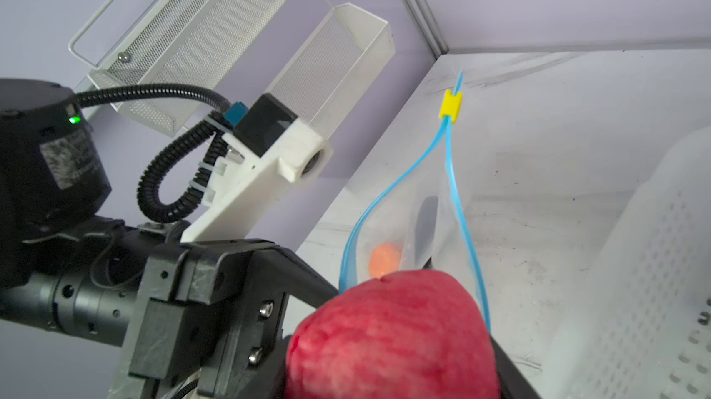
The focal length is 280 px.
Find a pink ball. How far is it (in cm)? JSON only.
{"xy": [394, 378], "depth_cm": 6.3}
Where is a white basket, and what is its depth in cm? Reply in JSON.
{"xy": [329, 73], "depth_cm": 53.9}
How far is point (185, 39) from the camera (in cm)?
31.6
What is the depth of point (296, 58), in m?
0.51
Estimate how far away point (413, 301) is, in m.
0.07
